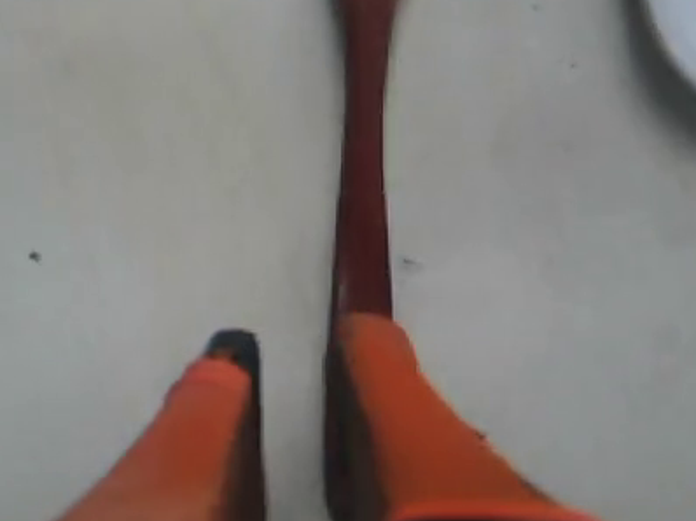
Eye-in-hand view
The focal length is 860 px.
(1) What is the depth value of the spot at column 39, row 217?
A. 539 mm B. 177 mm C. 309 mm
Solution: B
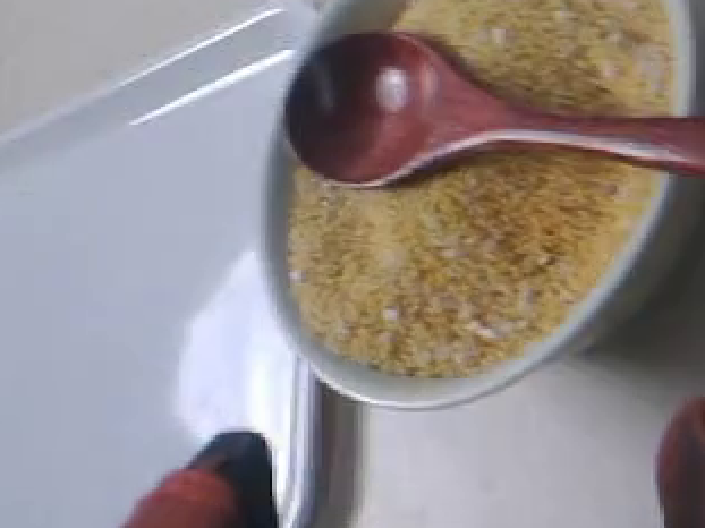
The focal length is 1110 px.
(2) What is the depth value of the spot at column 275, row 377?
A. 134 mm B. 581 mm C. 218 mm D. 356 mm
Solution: D
